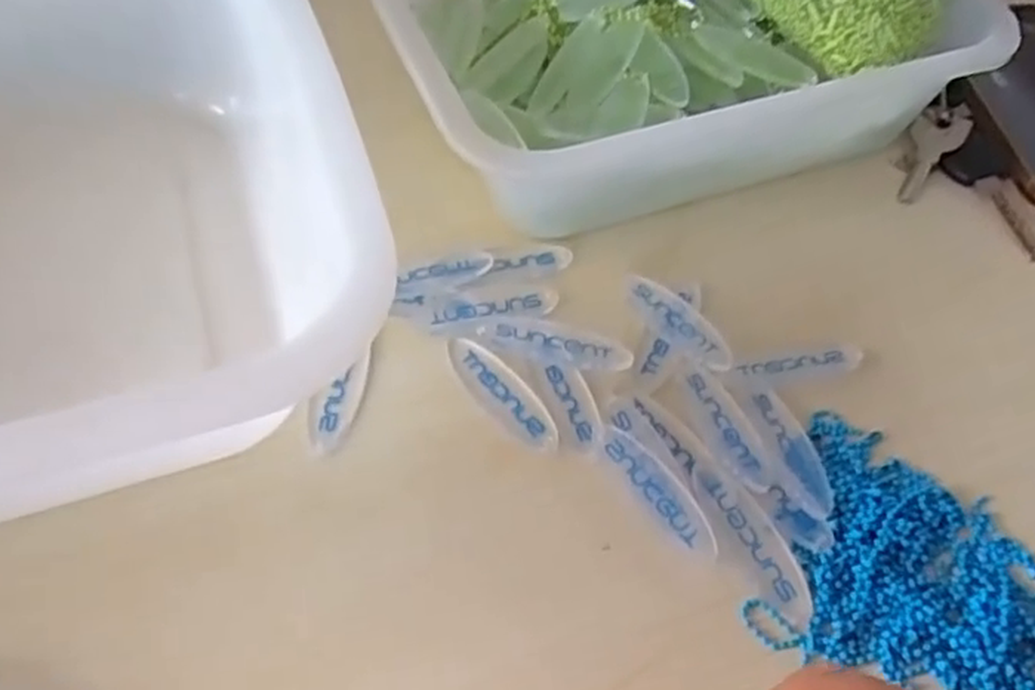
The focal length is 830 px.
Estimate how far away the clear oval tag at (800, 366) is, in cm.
30.8
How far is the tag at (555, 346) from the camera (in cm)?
30.8
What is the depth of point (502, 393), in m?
0.294
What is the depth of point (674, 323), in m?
0.311
